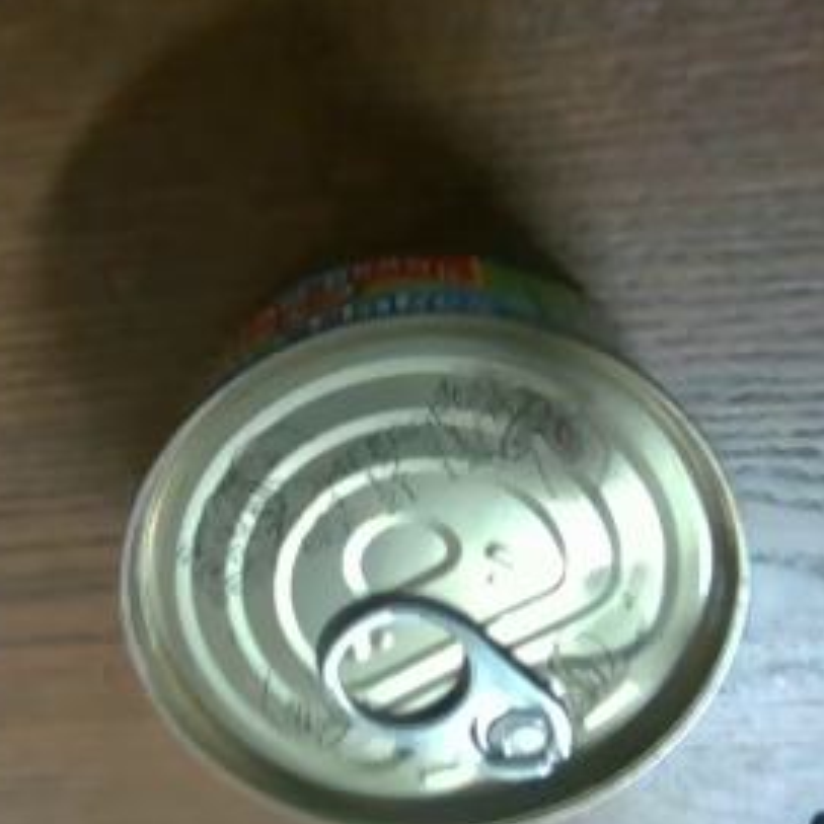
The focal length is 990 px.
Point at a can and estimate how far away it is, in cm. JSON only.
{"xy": [436, 573], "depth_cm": 12.1}
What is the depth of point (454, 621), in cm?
12.4
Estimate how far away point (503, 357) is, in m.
0.107
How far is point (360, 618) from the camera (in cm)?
12.4
